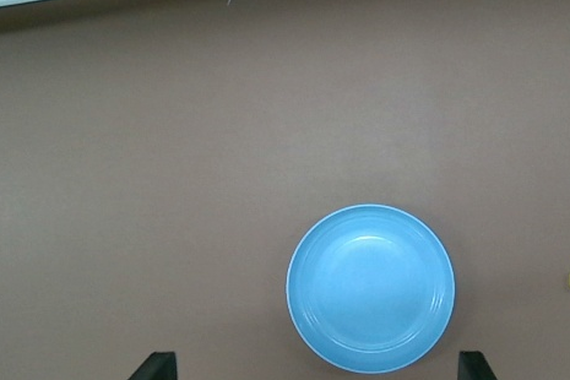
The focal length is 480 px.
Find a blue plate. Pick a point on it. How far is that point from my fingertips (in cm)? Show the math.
Where the fingertips would meet: pixel (319, 361), depth: about 16.4 cm
Blue plate: pixel (372, 280), depth: about 57.6 cm
Forward = object depth - fingertip depth = 57.6 - 16.4 = 41.2 cm
Right of the fingertips: about 3.8 cm
Down from the fingertips: about 5.7 cm
Straight-line distance = sqrt(forward^2 + right^2 + down^2) = sqrt(41.2^2 + 3.8^2 + 5.7^2) = 41.8 cm
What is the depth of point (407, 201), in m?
0.585
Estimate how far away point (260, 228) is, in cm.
59.3
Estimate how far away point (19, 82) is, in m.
0.621
